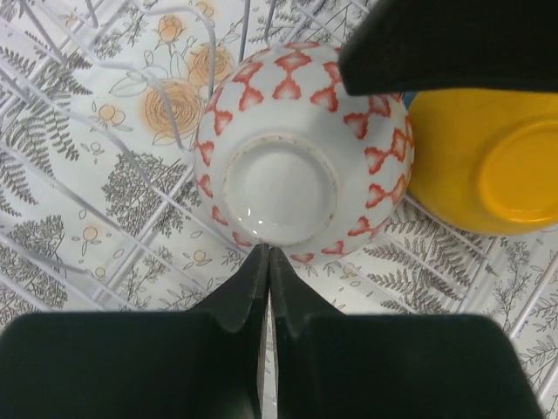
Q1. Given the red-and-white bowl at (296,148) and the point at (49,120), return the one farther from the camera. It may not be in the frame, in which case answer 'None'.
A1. the point at (49,120)

